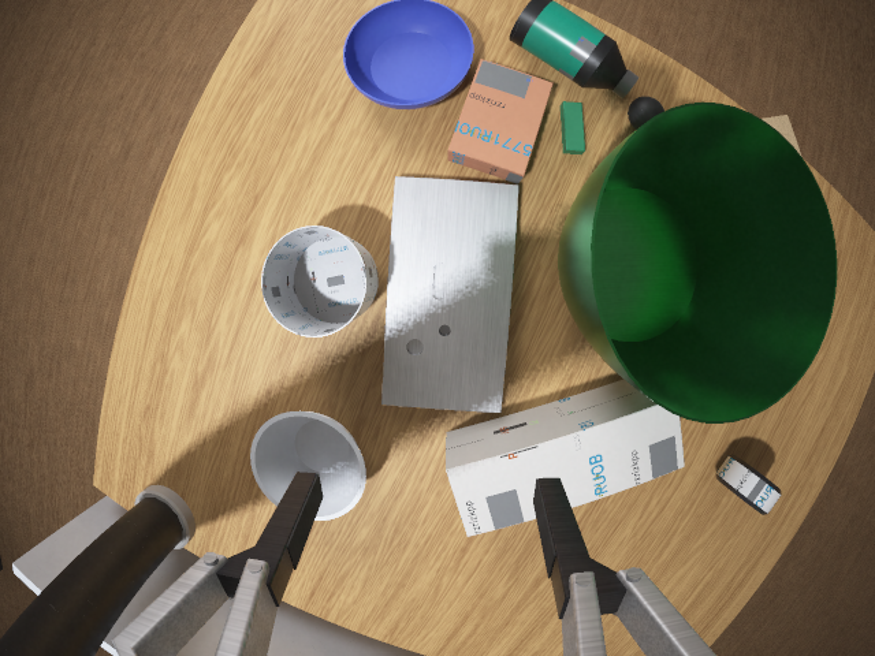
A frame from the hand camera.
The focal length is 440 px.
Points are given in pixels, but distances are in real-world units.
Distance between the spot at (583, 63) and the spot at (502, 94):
8.5 cm
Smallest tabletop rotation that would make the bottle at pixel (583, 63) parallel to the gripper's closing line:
35 deg
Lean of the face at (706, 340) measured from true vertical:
12 deg
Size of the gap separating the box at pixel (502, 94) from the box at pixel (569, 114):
1.7 cm
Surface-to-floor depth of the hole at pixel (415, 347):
0.8 cm
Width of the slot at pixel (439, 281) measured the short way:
1.1 cm
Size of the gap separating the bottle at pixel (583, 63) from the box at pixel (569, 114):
1.6 cm
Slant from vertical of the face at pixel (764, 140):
1 deg
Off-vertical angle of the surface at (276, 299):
2 deg
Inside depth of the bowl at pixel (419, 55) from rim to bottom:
3.6 cm
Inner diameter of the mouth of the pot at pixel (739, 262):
21.1 cm
